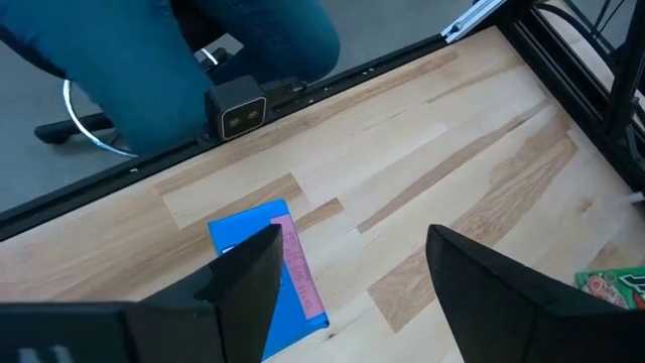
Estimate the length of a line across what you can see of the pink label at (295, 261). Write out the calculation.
True size ~ 5.4 cm
Endpoints: (280, 217), (315, 315)
Size in the image = sqrt((315 - 280)**2 + (315 - 217)**2) = 104 px
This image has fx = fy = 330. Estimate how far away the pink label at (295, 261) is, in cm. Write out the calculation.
Depth = focal length * true size / size in the image = 330 * 5.4 / 104 = 17.1 cm
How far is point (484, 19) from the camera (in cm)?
47.7
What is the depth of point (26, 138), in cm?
103.1
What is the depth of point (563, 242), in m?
0.383
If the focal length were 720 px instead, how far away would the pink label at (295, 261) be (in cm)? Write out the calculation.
Depth = focal length * true size / size in the image = 720 * 5.4 / 104 = 37.4 cm
